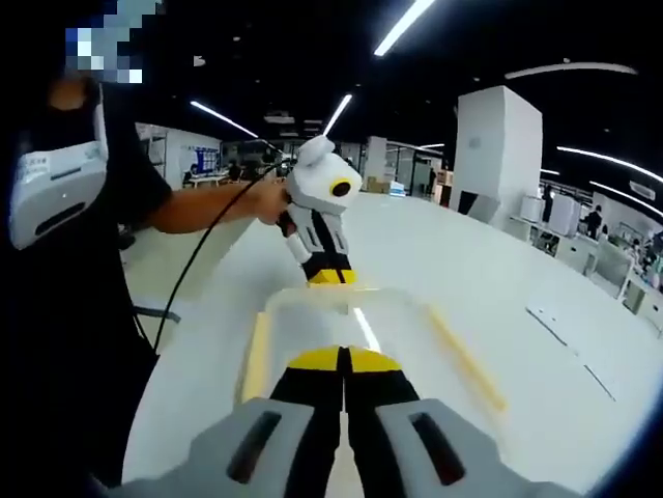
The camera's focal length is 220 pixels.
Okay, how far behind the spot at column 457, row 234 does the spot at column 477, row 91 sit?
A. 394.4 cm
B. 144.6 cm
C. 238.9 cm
B
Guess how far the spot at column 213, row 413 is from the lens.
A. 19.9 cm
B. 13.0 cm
B
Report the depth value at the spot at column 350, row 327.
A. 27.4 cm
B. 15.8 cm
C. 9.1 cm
A
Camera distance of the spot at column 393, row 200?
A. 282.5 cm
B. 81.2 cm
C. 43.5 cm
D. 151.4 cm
D
